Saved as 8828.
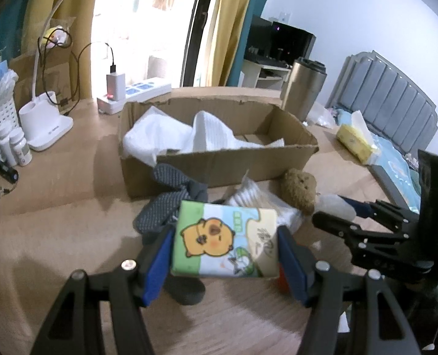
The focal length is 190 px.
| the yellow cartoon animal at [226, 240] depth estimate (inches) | 4.1 |
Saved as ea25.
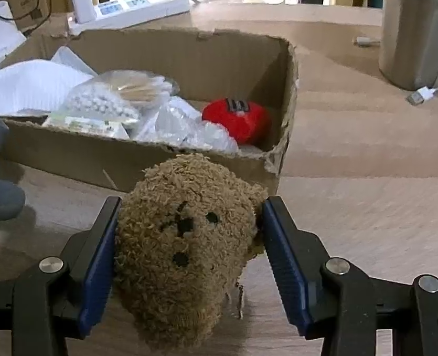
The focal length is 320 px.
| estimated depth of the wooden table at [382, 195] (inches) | 8.5 |
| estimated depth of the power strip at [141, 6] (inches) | 16.3 |
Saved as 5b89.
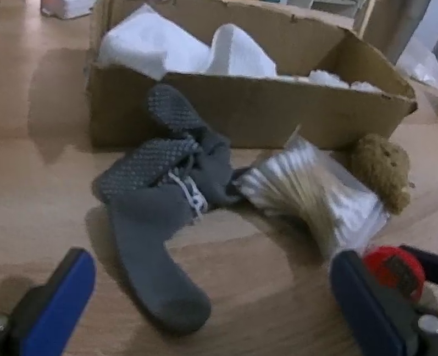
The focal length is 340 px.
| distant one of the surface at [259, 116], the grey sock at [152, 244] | surface at [259, 116] |
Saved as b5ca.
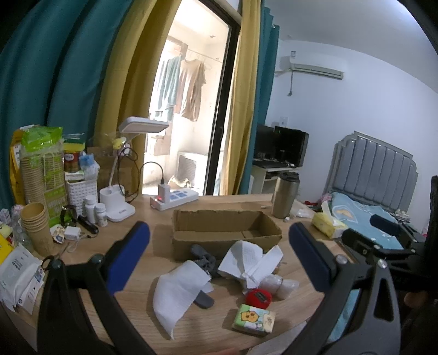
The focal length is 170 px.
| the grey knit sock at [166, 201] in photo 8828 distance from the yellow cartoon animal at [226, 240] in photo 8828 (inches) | 3.8 |
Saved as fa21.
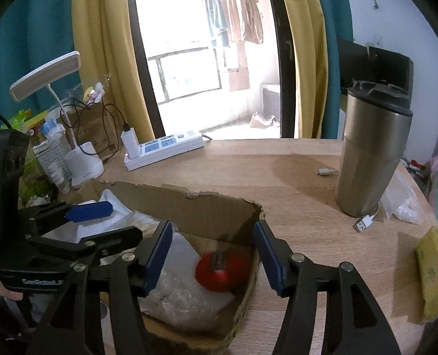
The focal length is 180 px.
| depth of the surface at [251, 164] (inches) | 12.8 |
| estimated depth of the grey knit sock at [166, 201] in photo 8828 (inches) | 7.2 |
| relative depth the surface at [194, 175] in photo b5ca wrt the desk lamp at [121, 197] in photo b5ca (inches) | 87.8 |
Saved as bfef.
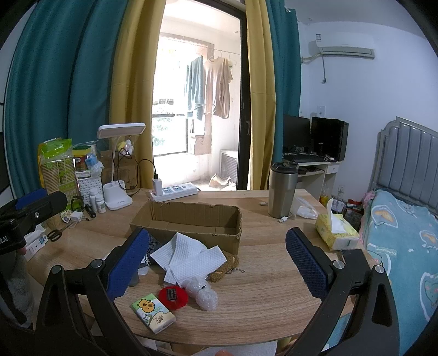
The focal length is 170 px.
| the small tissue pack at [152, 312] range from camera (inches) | 7.4 |
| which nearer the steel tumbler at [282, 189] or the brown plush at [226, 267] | brown plush |
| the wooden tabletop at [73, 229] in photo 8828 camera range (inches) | 6.2 |
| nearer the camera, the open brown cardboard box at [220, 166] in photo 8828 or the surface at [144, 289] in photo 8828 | surface at [144, 289] in photo 8828 |
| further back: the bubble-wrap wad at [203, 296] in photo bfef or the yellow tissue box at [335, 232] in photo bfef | yellow tissue box |
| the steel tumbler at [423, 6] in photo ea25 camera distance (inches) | 8.6 |
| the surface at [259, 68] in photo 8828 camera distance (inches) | 44.6 |
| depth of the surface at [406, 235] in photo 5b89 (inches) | 9.0 |
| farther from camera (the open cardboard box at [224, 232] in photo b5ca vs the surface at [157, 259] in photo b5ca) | open cardboard box at [224, 232] in photo b5ca |
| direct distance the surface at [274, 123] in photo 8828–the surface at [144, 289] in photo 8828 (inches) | 13.3 |
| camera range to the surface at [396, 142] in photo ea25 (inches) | 9.7 |
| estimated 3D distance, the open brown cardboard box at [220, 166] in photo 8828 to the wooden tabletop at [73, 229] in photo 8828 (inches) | 7.3 |
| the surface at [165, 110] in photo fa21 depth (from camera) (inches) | 81.7 |
